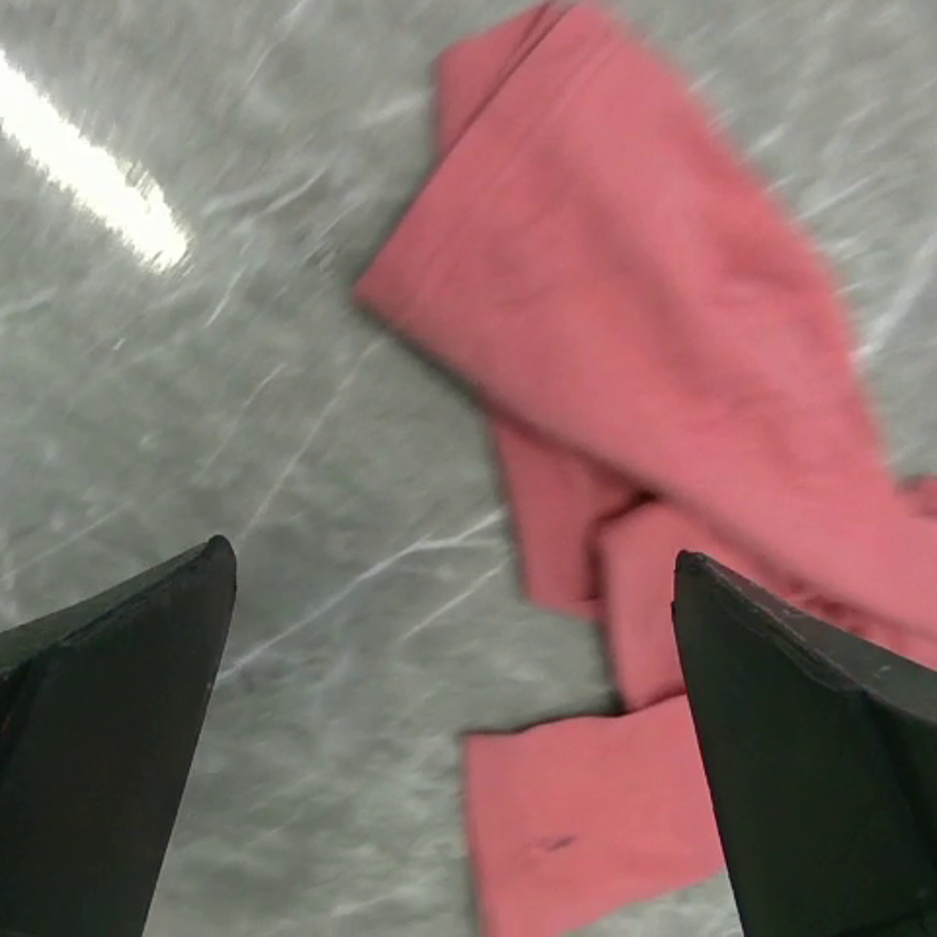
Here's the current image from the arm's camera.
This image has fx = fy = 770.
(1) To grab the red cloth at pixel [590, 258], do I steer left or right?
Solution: Right.
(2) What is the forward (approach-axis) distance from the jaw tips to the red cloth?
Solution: 143 millimeters.
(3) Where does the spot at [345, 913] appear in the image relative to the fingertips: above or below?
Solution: Below.
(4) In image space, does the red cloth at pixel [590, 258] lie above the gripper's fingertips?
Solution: Yes.
